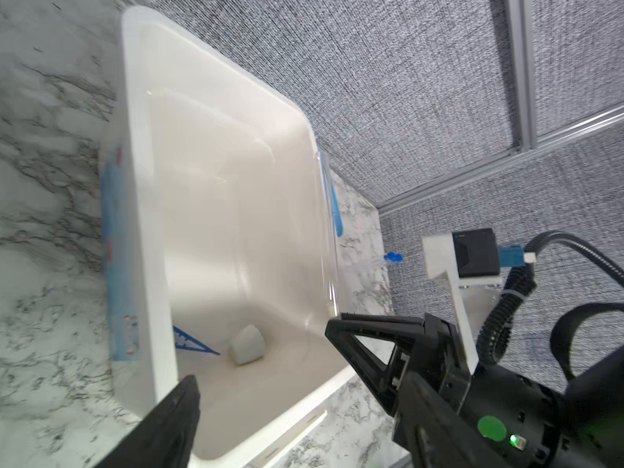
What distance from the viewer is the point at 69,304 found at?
0.242 m

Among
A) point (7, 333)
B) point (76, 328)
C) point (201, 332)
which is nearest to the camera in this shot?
point (7, 333)

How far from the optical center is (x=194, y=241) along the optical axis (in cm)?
36.7

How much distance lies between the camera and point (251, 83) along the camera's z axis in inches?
11.67

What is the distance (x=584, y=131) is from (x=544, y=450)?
0.913m

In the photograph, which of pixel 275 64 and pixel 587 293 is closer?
pixel 275 64

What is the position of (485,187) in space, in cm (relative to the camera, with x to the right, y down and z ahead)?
(55.2, -13.8, 86.9)

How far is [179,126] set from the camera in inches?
12.42

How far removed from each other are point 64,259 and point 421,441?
12.99 inches

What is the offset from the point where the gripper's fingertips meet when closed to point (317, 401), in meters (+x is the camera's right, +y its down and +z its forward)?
(0.010, 0.088, 0.140)

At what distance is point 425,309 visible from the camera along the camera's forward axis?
2.843ft

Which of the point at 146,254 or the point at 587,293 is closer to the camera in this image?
the point at 146,254

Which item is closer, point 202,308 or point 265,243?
point 202,308

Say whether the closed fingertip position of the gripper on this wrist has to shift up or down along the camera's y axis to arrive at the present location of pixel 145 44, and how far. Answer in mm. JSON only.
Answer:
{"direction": "up", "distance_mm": 200}

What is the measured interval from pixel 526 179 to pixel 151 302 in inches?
39.36

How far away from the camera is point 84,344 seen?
24.3 cm

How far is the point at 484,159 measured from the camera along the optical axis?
86.6cm

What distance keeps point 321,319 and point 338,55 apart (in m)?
0.509

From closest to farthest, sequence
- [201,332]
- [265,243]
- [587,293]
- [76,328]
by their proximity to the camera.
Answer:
[76,328]
[201,332]
[265,243]
[587,293]

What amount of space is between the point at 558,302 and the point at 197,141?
0.891 meters

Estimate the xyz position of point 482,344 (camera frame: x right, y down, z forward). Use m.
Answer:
(0.117, 0.072, 0.186)

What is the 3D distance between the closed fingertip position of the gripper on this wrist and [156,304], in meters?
0.106

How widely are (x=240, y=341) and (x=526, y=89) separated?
2.579 ft

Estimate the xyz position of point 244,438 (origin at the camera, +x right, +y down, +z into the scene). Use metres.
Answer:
(-0.046, 0.129, 0.171)

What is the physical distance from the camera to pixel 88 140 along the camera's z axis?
296 millimetres

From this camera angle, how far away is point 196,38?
23.9cm

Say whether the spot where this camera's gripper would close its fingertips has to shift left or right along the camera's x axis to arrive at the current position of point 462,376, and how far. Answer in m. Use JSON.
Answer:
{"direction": "right", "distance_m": 0.098}
